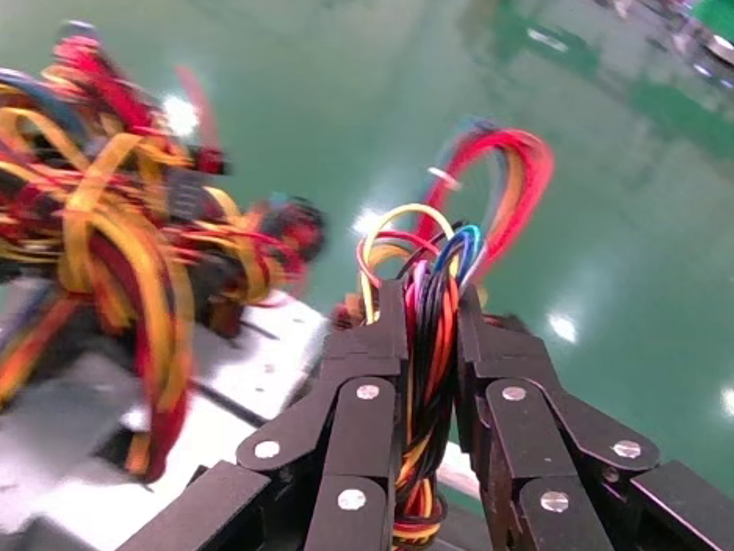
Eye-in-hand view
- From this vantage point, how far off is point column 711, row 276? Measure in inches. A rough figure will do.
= 111
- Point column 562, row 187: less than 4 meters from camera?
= yes
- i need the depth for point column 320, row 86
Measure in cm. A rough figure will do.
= 263
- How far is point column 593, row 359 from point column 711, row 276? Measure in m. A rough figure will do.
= 1.04
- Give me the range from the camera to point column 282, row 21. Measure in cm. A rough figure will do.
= 288
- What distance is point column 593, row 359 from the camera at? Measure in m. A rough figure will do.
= 2.13
